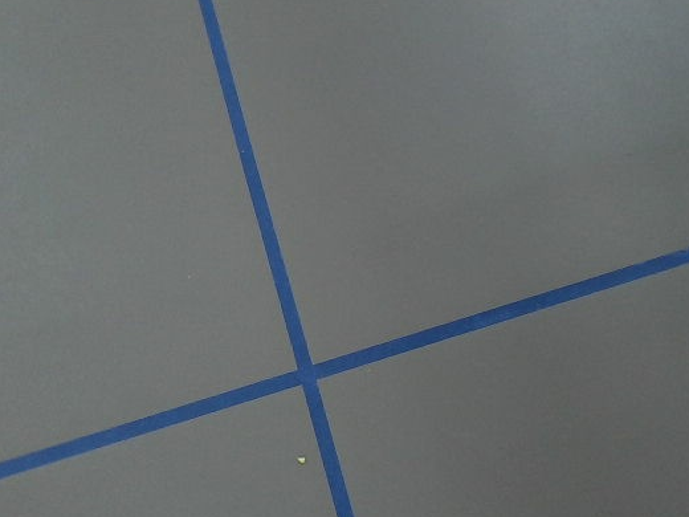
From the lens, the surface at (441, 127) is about 44.0 centimeters away.
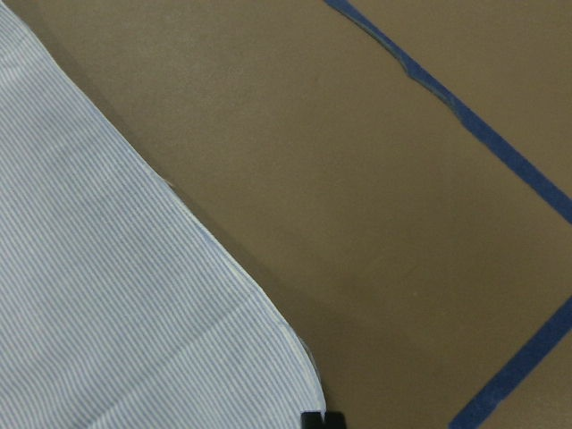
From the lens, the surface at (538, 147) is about 22.0 centimeters away.
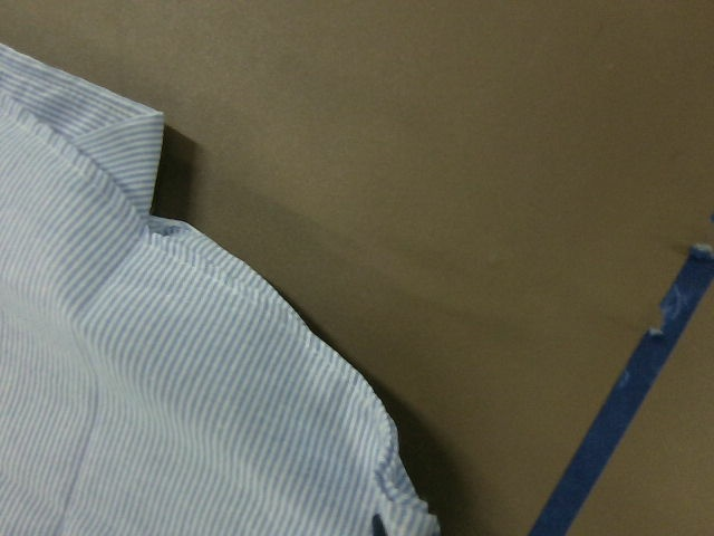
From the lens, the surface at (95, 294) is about 17.4 centimeters away.
